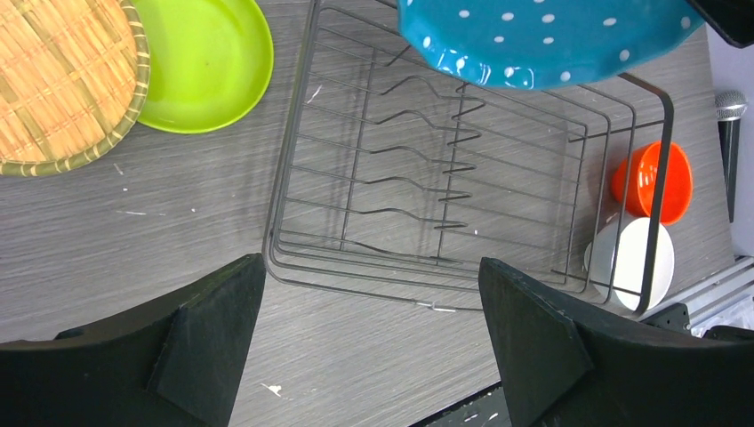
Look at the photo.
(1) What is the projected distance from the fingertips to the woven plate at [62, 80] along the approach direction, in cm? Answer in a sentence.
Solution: The gripper's remaining advance to be level with the woven plate at [62, 80] is 18.5 cm.
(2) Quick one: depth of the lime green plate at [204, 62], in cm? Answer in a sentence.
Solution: Along the camera's viewing axis, the lime green plate at [204, 62] is 34.1 cm out.
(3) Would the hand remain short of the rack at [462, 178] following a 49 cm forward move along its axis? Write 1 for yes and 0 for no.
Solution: 0
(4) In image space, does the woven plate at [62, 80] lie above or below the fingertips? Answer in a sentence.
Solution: The woven plate at [62, 80] appears above the fingertips in the photo.
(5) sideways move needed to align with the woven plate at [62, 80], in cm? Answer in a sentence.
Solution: The side offset from the fingertips to the woven plate at [62, 80] works out to 23.7 cm to the left.
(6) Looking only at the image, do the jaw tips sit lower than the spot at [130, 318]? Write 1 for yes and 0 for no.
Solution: 0.
